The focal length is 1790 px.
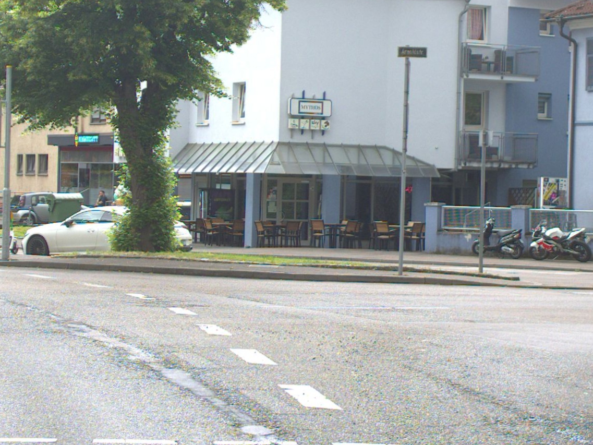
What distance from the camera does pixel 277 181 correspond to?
202 ft

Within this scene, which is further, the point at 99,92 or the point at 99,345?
the point at 99,92

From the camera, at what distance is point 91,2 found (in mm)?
40699

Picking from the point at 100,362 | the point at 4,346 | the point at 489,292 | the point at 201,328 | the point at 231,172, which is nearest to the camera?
the point at 100,362

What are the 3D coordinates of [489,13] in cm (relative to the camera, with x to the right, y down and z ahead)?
(656, -701, 6061)

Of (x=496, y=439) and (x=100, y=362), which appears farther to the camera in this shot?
(x=100, y=362)

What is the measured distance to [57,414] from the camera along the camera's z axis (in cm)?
1164

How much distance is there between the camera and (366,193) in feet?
216

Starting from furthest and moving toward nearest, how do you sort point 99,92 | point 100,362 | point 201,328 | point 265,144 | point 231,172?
point 231,172 > point 265,144 > point 99,92 > point 201,328 > point 100,362

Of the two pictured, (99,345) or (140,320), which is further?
(140,320)

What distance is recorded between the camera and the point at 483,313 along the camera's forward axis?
24196 mm

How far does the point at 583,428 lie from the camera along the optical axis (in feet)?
39.4

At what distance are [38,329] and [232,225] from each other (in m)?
41.2

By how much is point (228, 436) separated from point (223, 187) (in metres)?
54.8

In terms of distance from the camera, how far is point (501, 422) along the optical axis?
12.2 metres

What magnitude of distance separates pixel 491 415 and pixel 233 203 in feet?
167

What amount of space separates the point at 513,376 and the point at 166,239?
935 inches

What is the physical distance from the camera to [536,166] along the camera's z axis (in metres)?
59.3

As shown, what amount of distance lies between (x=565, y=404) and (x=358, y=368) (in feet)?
8.17

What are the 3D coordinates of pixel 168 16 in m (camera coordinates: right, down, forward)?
(-2.70, -4.32, 37.68)

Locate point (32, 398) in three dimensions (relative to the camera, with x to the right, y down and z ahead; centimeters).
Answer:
(-186, 123, 1255)

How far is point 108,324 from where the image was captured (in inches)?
764

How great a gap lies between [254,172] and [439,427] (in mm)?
51828
